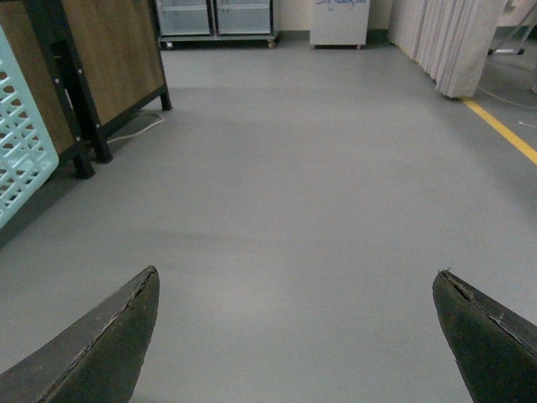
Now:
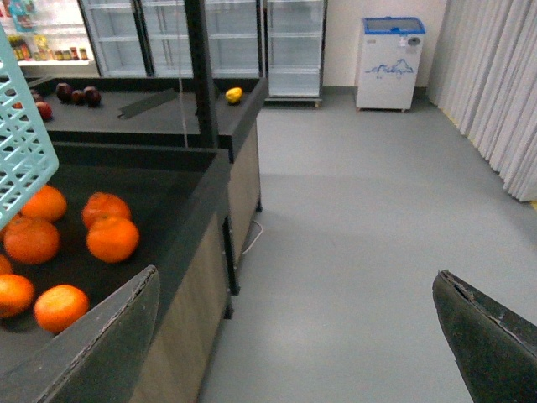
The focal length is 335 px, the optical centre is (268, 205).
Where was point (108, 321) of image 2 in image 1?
on the gripper
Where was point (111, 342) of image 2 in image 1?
on the gripper
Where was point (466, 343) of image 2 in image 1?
on the gripper
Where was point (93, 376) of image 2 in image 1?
on the gripper
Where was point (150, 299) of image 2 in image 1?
on the gripper
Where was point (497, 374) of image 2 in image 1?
on the gripper
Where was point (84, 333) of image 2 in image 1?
on the gripper
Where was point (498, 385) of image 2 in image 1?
on the gripper
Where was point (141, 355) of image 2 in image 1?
on the gripper
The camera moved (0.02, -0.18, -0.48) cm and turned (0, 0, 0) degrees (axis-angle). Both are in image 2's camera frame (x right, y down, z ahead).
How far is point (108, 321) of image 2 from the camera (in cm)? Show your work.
In image 1: it moves with the camera, so can't triangulate
Depth ≈ 7.4 cm
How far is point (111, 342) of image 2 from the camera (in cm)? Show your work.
In image 1: it moves with the camera, so can't triangulate
Depth ≈ 7.3 cm
